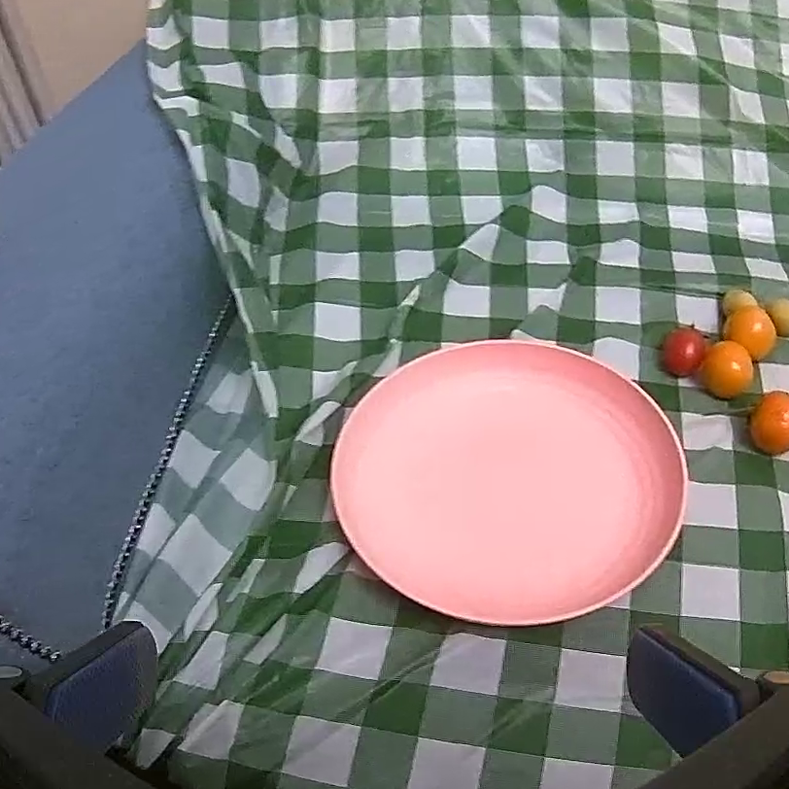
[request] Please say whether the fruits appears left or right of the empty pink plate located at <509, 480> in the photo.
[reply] right
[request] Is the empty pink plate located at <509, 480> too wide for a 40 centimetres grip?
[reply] no
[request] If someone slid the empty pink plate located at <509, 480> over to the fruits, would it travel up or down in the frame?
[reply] up
